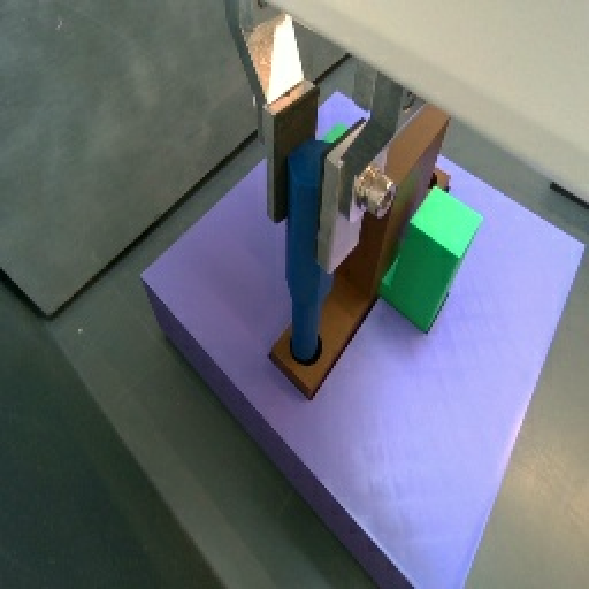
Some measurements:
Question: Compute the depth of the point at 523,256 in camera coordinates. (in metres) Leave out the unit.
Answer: 0.258

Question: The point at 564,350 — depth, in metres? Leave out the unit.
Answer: 0.285

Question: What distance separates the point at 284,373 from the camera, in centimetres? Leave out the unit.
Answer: 21.5

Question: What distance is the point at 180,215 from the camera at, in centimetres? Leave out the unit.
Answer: 35.0

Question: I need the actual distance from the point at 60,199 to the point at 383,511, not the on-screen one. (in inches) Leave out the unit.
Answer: 11.6

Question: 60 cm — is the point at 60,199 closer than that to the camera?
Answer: Yes.

